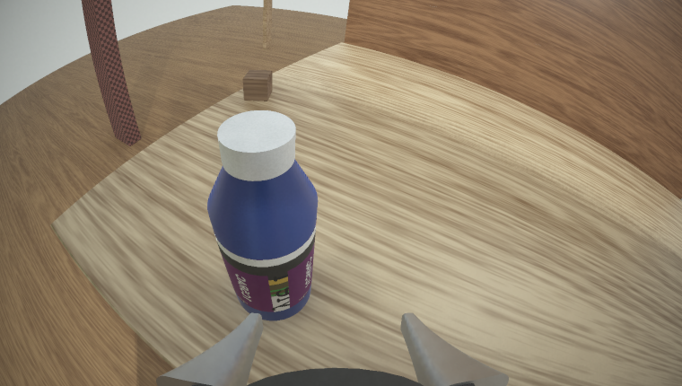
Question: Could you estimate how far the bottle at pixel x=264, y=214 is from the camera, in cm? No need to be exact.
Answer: About 11 centimeters.

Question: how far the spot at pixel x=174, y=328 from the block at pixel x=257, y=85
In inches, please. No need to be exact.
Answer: About 12 inches.

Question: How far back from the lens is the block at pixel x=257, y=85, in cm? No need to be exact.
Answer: About 36 centimeters.

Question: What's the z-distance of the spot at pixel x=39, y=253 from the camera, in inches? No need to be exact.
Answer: About 32 inches.

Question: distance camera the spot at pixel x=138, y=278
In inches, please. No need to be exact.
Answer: About 7 inches.

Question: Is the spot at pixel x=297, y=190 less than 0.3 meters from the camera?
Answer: Yes.

